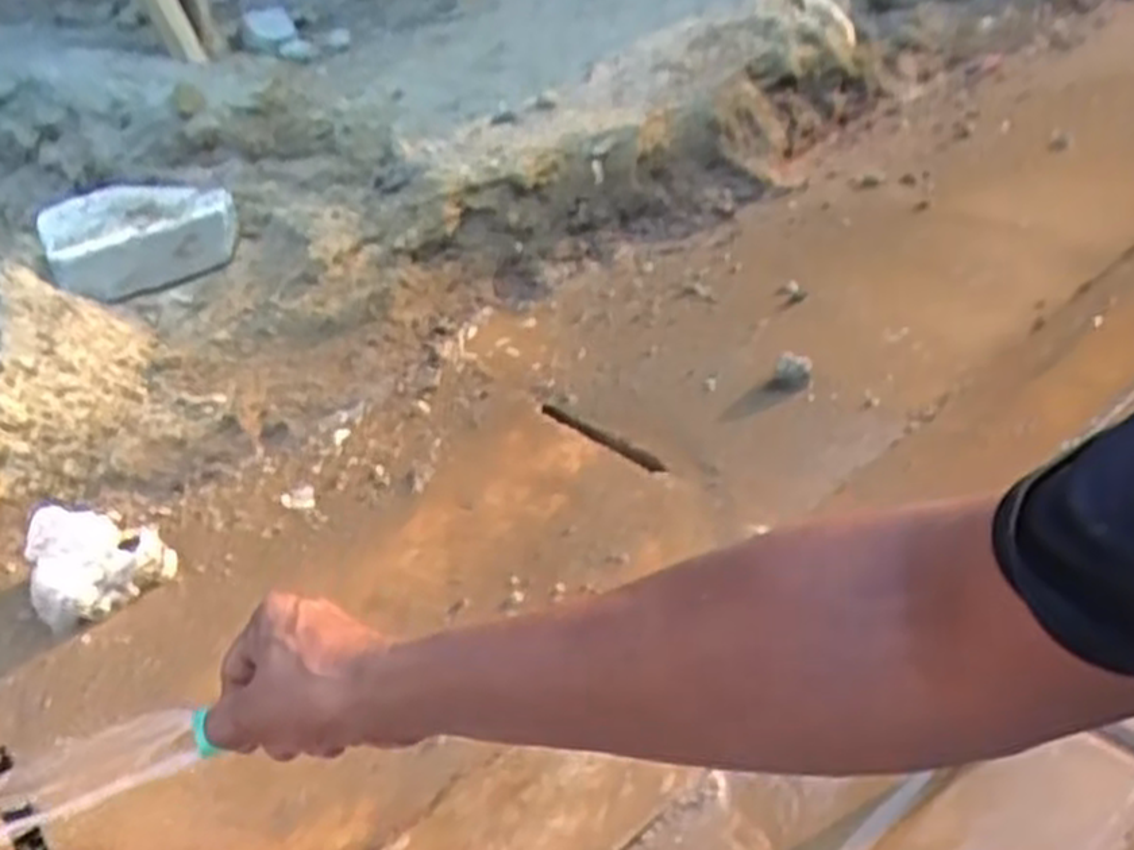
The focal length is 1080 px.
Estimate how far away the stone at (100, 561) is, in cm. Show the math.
Endpoints: (25, 559), (177, 559)
Real span ≈ 14.3 cm
Span in pixels = 177 - 25 = 152 px
Depth = focal length × real span / span in pixels = 1080 × 14.3 / 152 = 101.6 cm
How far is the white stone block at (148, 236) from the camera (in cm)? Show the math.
Endpoints: (47, 262), (235, 208)
Real span ≈ 22.7 cm
Span in pixels = √((235 - 47)² + (262 - 208)²) = 196 px
Depth = focal length × real span / span in pixels = 1080 × 22.7 / 196 = 125.1 cm
